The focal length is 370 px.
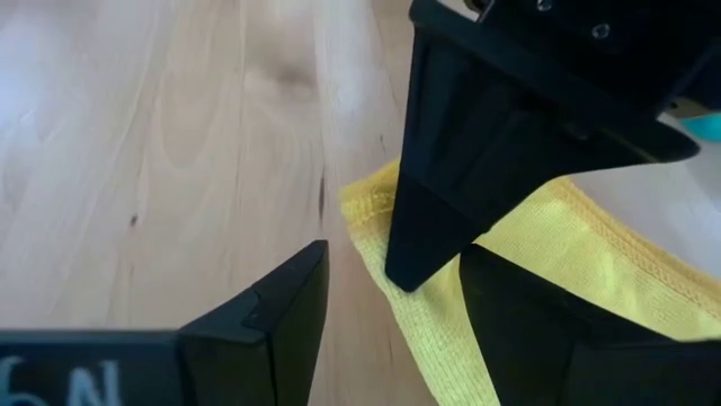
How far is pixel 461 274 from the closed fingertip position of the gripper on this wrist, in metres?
0.02

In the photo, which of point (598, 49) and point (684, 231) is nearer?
point (598, 49)

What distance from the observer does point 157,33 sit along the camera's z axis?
229mm

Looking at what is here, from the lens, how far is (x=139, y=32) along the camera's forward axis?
22.8 cm

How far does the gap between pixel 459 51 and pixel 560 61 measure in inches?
0.79

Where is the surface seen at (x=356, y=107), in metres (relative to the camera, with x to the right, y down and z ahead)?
(0.000, -0.057, 0.220)

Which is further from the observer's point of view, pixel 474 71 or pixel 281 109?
pixel 281 109

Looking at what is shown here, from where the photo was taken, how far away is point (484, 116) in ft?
0.27

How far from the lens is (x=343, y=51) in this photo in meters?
0.25

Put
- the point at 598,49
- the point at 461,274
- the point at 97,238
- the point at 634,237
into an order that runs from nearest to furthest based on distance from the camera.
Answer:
the point at 598,49
the point at 461,274
the point at 97,238
the point at 634,237

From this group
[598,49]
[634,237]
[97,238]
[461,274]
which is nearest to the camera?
[598,49]

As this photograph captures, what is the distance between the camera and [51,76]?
200 millimetres

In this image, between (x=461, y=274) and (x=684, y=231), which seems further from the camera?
(x=684, y=231)

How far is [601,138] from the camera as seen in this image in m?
0.07

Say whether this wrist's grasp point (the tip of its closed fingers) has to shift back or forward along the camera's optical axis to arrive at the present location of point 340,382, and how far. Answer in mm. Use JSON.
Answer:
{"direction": "forward", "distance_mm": 32}

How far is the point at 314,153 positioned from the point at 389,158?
0.135 ft

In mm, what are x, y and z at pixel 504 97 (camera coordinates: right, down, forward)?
(32, -23, 78)

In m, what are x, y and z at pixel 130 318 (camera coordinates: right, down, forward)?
(-0.090, 0.046, 0.143)

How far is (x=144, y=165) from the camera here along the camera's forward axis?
0.18 metres

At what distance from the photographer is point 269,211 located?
17.6cm

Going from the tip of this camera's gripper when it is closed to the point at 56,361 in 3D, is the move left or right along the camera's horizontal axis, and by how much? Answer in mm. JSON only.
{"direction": "left", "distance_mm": 39}

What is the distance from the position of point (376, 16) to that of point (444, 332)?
0.24m

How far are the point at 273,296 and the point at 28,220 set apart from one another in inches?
5.98

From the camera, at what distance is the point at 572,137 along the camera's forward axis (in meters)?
0.07

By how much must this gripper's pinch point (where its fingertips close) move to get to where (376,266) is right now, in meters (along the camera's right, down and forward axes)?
(-0.004, 0.002, 0.009)

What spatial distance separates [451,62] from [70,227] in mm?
171
